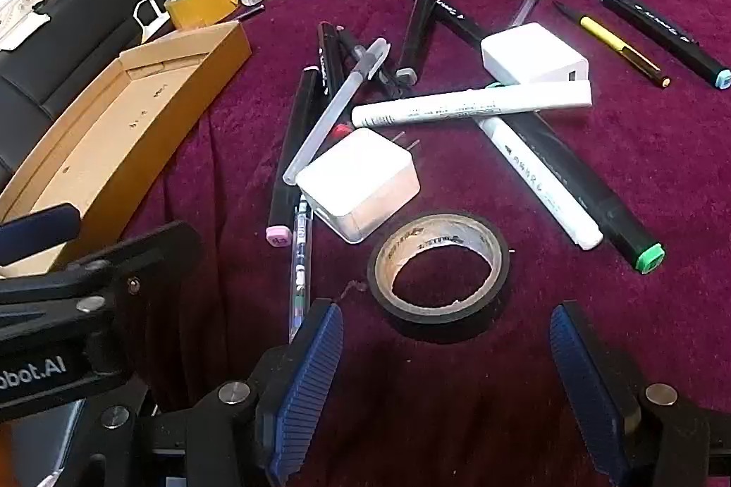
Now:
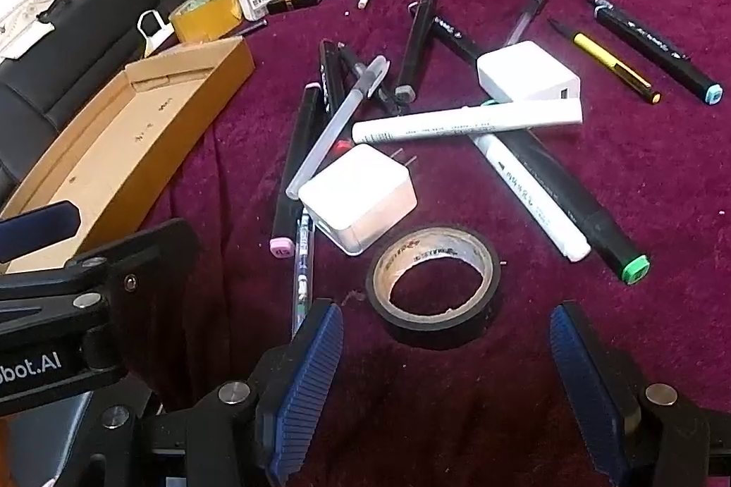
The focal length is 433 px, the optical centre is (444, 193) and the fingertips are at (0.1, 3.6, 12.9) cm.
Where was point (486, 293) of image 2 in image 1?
[495, 284]
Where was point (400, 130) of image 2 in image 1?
[401, 113]
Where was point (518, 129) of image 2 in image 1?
[525, 112]
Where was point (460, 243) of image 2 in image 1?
[466, 230]
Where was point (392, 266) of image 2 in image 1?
[395, 254]
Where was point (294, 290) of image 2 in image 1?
[291, 280]
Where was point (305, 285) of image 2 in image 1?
[303, 275]
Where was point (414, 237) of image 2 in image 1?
[417, 225]
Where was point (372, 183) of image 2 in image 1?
[373, 168]
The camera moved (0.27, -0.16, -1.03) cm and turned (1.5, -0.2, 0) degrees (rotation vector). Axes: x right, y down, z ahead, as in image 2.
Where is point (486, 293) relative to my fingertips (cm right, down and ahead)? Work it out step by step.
Same point in image 1: (495, 284)
Lens distortion: too large to triangulate
Estimated depth ≈ 17.1 cm
Right of the camera = (x - centre x) * depth / focal length = (486 - 444) * 17.1 / 433 = 1.7 cm
Down from the camera = (y - centre y) * depth / focal length = (293 - 193) * 17.1 / 433 = 3.9 cm
Offset = (right, down, depth) - fingertips = (1.7, 3.9, 17.1) - (0.1, 3.6, 12.9) = (1.6, 0.3, 4.2) cm
Between the fingers? no
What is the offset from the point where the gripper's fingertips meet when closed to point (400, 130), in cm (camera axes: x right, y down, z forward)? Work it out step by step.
Same point in image 1: (401, 113)
Lens distortion: small
Without the rotation = (401, 113) rotated by (-1.5, 0.2, 0) degrees = (403, 125)
Shift in y = 125 - 130 = -5 px, too small to triangulate
Estimated depth ≈ 26.2 cm
Right of the camera = (x - centre x) * depth / focal length = (400 - 444) * 26.2 / 433 = -2.7 cm
Down from the camera = (y - centre y) * depth / focal length = (130 - 193) * 26.2 / 433 = -3.8 cm
Offset = (right, down, depth) - fingertips = (-2.7, -3.8, 26.2) - (0.1, 3.6, 12.9) = (-2.8, -7.4, 13.3) cm
Between the fingers? no
